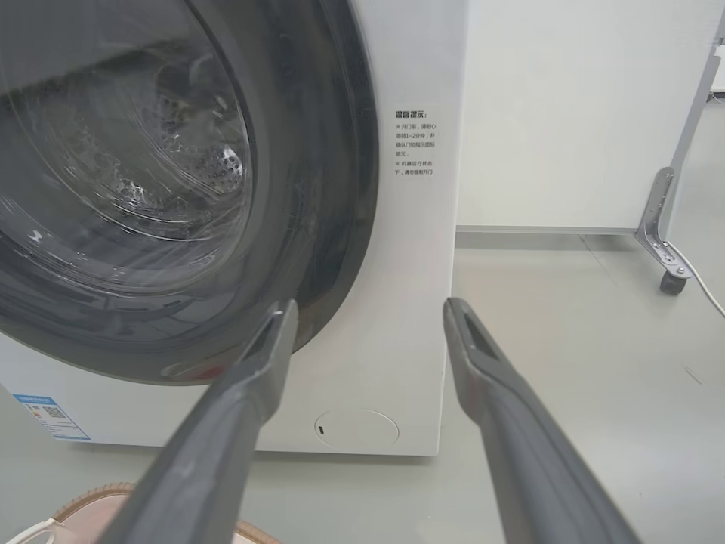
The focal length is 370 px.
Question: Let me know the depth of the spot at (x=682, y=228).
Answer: Looks like 108.5 centimetres.

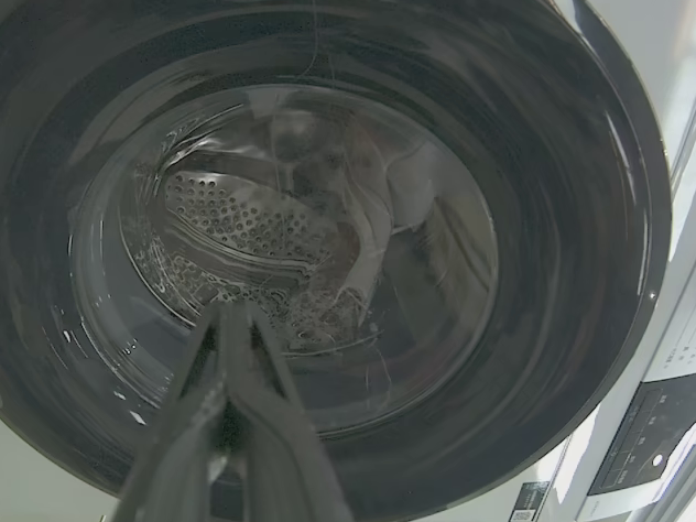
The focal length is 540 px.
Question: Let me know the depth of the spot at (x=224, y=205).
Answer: Looks like 38.5 centimetres.

